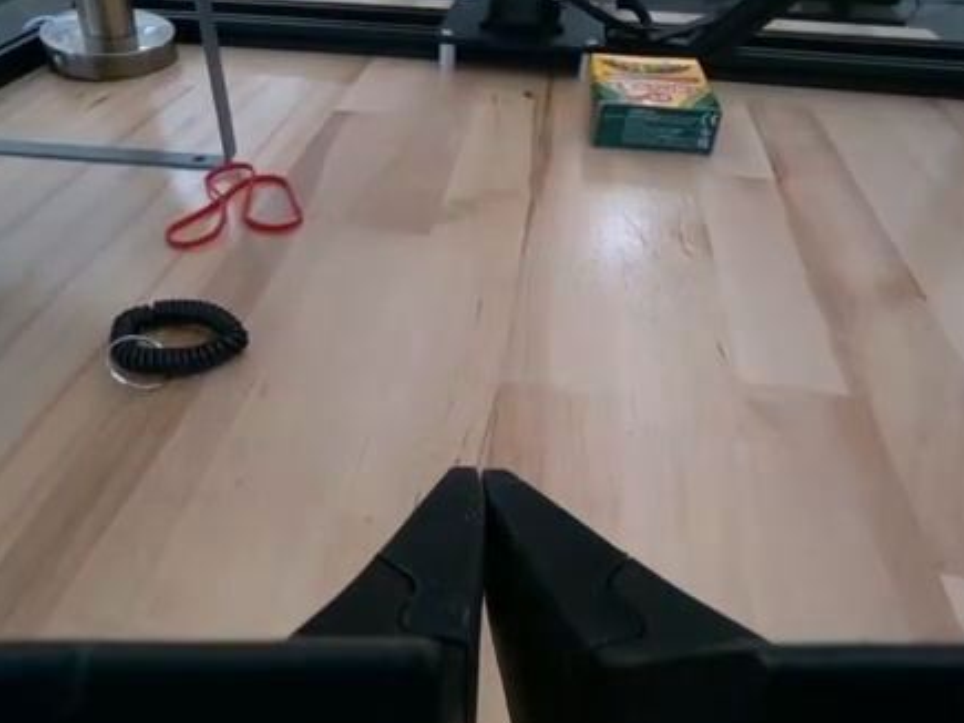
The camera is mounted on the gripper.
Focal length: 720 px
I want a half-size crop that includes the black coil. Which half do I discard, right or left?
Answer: Right
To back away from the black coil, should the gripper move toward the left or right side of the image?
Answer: Right
